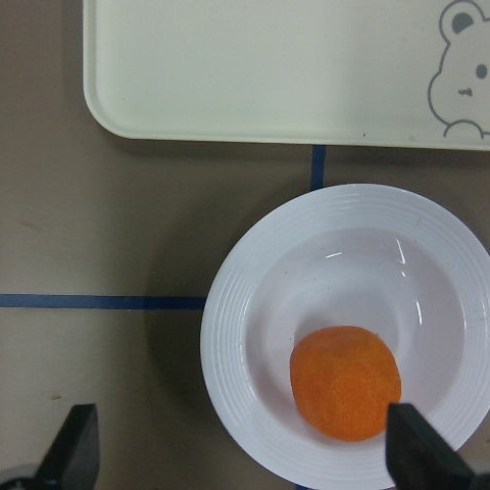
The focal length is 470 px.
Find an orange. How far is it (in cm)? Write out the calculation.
Position in the image: (346, 383)
Opposite edges: (345, 326), (345, 440)
Span in pixels = 440 - 326 = 114 px
True span ≈ 7.6 cm
Distance = focal length · true span / span in pixels = 470 · 7.6 / 114 = 31.3 cm
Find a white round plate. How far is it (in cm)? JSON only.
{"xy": [374, 257], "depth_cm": 35.6}
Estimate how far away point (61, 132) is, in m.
0.348
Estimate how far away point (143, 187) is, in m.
0.355
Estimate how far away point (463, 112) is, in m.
0.363
